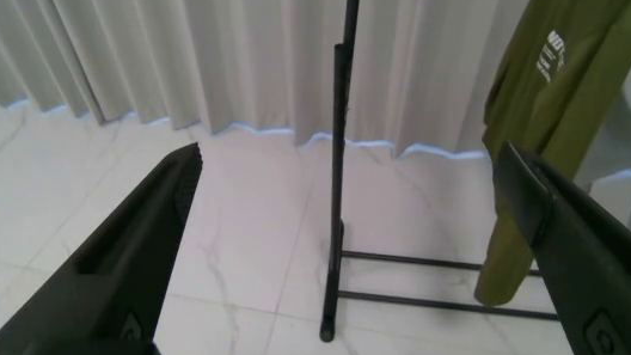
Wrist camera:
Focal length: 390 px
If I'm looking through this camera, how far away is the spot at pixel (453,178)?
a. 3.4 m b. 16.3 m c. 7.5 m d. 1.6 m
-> d
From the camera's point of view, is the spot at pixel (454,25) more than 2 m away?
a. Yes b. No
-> b
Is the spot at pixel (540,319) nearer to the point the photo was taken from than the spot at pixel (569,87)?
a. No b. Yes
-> a
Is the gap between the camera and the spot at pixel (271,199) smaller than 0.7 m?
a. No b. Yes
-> a
